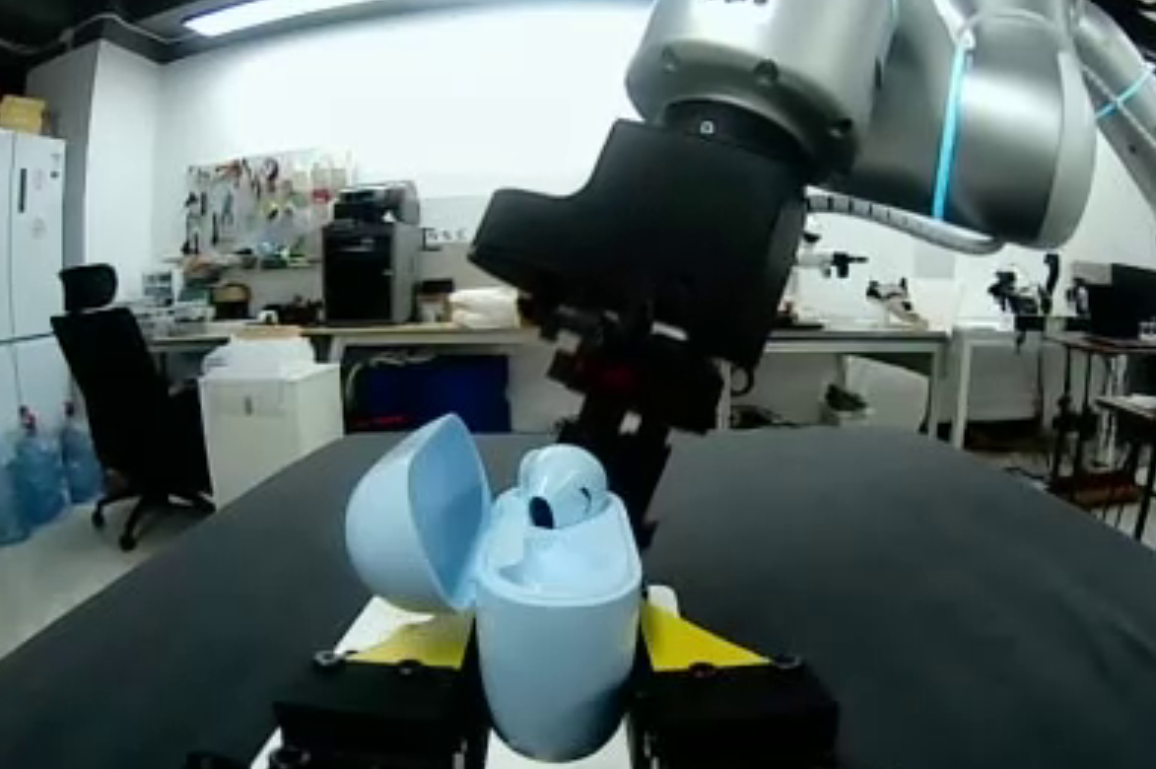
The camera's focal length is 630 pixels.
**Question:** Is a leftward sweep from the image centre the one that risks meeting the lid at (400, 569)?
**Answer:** yes

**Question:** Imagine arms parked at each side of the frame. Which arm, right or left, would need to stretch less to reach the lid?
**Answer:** left

